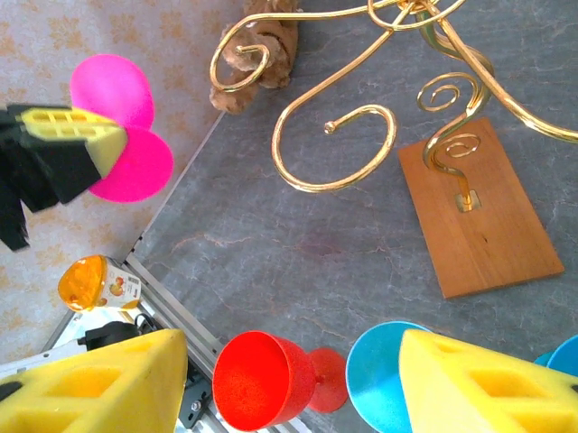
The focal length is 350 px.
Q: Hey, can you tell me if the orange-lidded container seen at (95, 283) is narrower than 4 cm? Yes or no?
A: no
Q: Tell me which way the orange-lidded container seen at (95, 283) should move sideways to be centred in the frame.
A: right
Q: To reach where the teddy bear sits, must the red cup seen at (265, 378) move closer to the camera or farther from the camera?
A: farther
